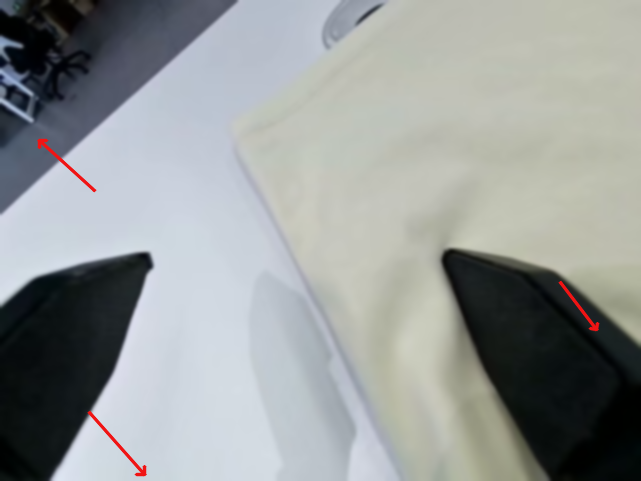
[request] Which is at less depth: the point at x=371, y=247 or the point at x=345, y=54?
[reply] The point at x=371, y=247.
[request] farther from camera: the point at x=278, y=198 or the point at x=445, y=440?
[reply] The point at x=278, y=198.
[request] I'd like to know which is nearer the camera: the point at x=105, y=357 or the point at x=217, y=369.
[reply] The point at x=105, y=357.
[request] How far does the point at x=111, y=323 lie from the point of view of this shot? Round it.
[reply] 3 inches.
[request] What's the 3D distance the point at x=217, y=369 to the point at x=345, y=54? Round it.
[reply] 7 inches.
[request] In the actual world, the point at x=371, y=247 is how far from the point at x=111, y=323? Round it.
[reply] 3 inches.
